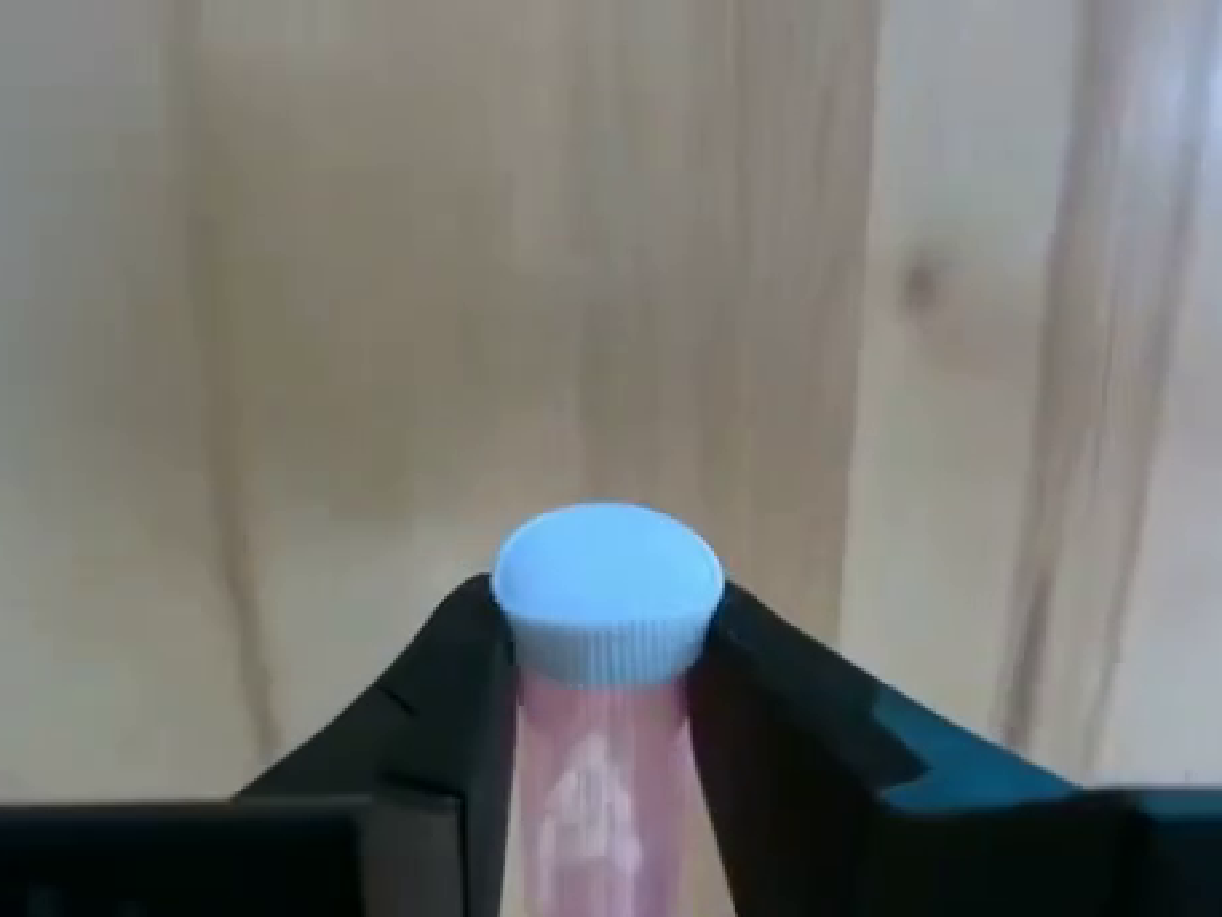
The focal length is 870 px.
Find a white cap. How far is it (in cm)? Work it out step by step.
Position in the image: (611, 578)
Endpoints: (496, 594), (720, 594)
Size in pixels = 720 − 496 = 224 px
Actual size ≈ 2.5 cm
Distance from the camera = focal length × actual size ÷ size in pixels = 870 × 2.5 ÷ 224 = 9.7 cm
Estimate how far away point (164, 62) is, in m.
0.103
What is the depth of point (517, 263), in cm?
11.9
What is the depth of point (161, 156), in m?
0.107
